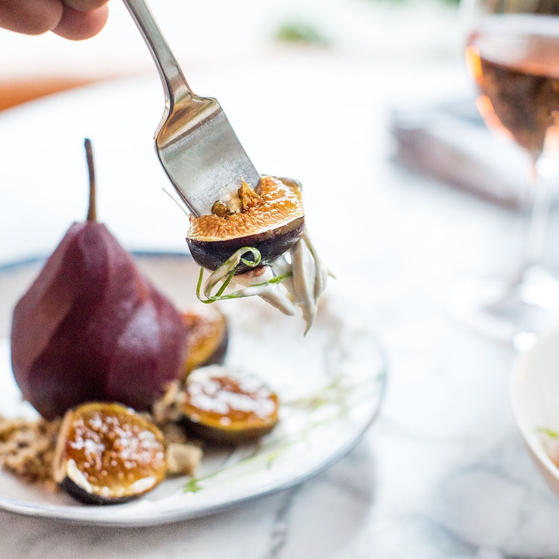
Planning a pinch grasp on the metal fork head at pixel (202, 154): how wide is it, in metres?
Answer: 0.026 m
Between the roasted fig slice at pixel (250, 224) and the bread crumb at pixel (182, 458), which is at greater depth?
Answer: the bread crumb
Of the two, the metal fork head at pixel (202, 154) and the poached pear at pixel (94, 327), which one is farther back?
Answer: the poached pear
gripper aperture needed for the bread crumb at pixel (182, 458), in metres?
Answer: 0.013 m
How wide is the poached pear at pixel (94, 327) where the fingers would close on it, in metres?
Answer: 0.069 m
how long the poached pear at pixel (94, 327) in real life
[metres]
Answer: 0.103 m
The roasted fig slice at pixel (250, 224): how long, in metres?
Answer: 0.040 m
